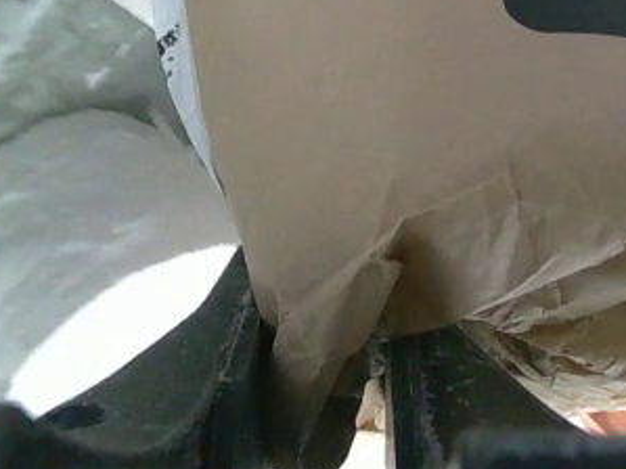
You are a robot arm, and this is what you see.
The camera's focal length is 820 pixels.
Of the surface at (555, 168) and the surface at (114, 181), the camera is farther from the surface at (114, 181).
Of the surface at (57, 260) and the surface at (583, 225), the camera is farther from the surface at (57, 260).
Of the surface at (329, 356) and the surface at (145, 126), the camera is farther from the surface at (145, 126).
The Euclidean distance from the surface at (114, 181) to the surface at (583, 225) measures 7.6 in.
